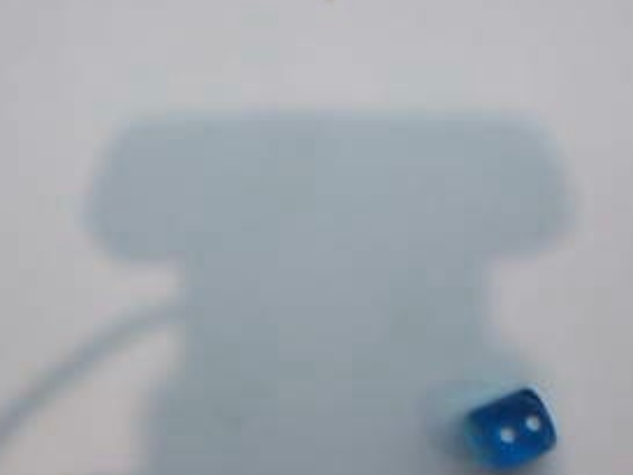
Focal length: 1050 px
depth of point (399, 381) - 18.7 centimeters
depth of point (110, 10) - 19.7 centimeters
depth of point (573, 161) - 19.8 centimeters
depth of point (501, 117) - 19.9 centimeters
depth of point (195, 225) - 19.0 centimeters
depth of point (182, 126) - 19.3 centimeters
